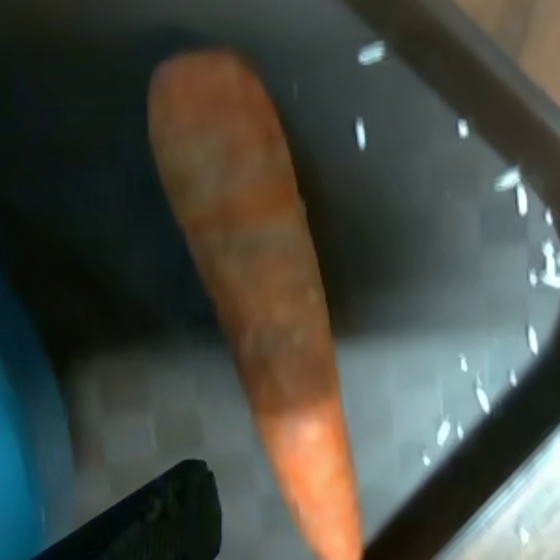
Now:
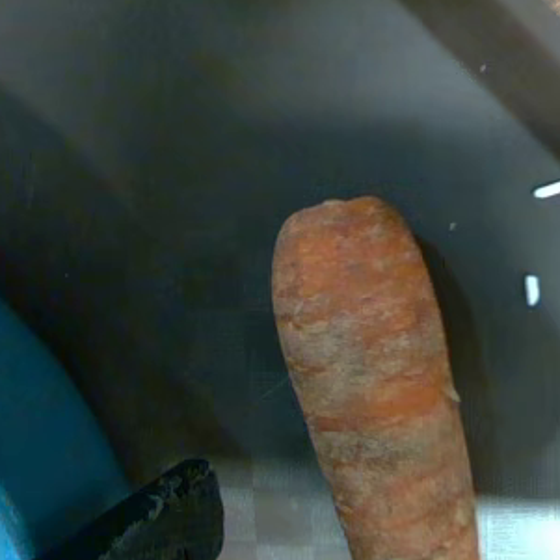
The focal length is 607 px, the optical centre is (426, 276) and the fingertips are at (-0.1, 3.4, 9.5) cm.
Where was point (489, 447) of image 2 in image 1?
[339, 284]
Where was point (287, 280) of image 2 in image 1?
[161, 111]
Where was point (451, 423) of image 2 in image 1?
[300, 225]
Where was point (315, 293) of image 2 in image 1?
[185, 117]
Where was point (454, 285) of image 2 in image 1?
[300, 135]
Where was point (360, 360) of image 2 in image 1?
[225, 168]
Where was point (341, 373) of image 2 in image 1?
[210, 179]
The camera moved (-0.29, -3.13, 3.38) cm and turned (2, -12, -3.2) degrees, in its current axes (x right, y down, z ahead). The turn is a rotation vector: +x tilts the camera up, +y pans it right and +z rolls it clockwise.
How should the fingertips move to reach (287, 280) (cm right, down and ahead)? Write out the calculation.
Same point in image 1: (161, 111)
Lens distortion: small
Without the rotation = (161, 111) rotated by (-2, 12, 3.2) degrees = (311, 133)
Shift in y = 133 - 280 = -147 px
Pixels from centre = 133 - 276 = -143 px
Depth = (focal length * move down - pixels from centre * move ahead) / shift = (607 * (-3.13) - (-143) * 3.38) / (-147) = (-1899.91 - (-483.34)) / (-147) = -1416.57 / (-147) = 9.6 cm
Right of the camera = (x - centre x) * depth / focal length = (287 - 426) * 9.6 / 607 = -2.2 cm
Down from the camera = (y - centre y) * depth / focal length = (280 - 276) * 9.6 / 607 = 0.1 cm
Offset = (right, down, depth) - fingertips = (-2.2, 0.1, 9.6) - (-0.1, 3.4, 9.5) = (-2.1, -3.3, 0.1) cm
Between the fingers? no
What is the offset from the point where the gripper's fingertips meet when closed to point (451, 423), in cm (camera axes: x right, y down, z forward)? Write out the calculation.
Same point in image 1: (300, 225)
Lens distortion: small
Without the rotation = (300, 225) rotated by (-2, 12, 3.2) degrees = (431, 244)
Shift in y = 244 - 423 = -179 px
Pixels from centre = 244 - 276 = -32 px
Depth = (focal length * move down - pixels from centre * move ahead) / shift = (607 * (-3.13) - (-32) * 3.38) / (-179) = (-1899.91 - (-108.16)) / (-179) = -1791.75 / (-179) = 10.0 cm
Right of the camera = (x - centre x) * depth / focal length = (451 - 426) * 10.0 / 607 = 0.4 cm
Down from the camera = (y - centre y) * depth / focal length = (423 - 276) * 10.0 / 607 = 2.4 cm
Offset = (right, down, depth) - fingertips = (0.4, 2.4, 10.0) - (-0.1, 3.4, 9.5) = (0.5, -1.0, 0.5) cm
Between the fingers? maybe
